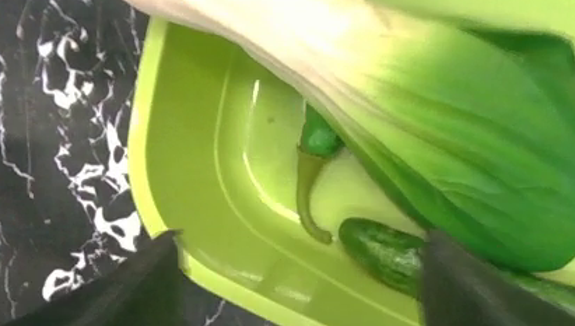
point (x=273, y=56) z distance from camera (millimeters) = 230
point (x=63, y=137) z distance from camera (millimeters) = 349
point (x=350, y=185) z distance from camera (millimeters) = 318
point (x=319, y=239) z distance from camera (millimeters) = 316
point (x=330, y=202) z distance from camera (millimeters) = 320
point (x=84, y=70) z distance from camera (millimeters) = 347
